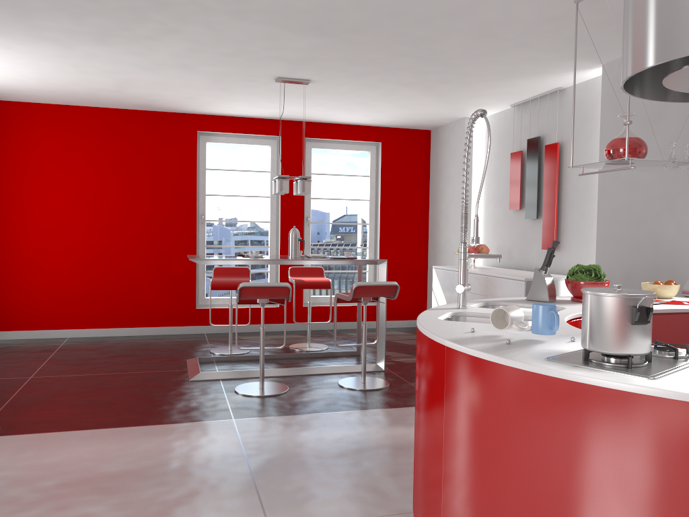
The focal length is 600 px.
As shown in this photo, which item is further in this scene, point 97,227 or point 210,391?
point 97,227

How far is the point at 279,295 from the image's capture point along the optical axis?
14.7ft

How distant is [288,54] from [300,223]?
305 cm

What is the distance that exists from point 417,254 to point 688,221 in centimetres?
416

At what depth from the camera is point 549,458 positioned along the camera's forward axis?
159cm

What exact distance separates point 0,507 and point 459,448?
2074mm

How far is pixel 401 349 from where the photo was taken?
6.35m

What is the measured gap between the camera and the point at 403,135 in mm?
7750

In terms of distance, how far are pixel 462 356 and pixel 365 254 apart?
19.5 feet

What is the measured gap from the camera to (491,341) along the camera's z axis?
198cm

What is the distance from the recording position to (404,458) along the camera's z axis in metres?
3.27

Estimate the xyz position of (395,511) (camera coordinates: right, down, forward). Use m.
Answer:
(0.23, 1.12, 2.65)

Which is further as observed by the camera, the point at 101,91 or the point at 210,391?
the point at 101,91

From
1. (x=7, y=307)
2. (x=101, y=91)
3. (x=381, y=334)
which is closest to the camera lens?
(x=381, y=334)

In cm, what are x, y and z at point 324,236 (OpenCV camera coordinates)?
(-25, -28, 765)

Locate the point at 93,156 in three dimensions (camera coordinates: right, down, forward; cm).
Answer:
(-283, -115, 673)

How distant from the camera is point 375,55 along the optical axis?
4.60 m

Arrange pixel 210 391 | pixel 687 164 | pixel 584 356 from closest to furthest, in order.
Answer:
pixel 584 356 → pixel 687 164 → pixel 210 391

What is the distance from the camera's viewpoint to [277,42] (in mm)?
4326

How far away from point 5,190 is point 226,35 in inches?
149

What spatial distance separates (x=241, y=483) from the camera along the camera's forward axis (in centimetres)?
292

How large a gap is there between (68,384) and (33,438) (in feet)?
4.17

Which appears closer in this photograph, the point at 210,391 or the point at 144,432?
the point at 144,432
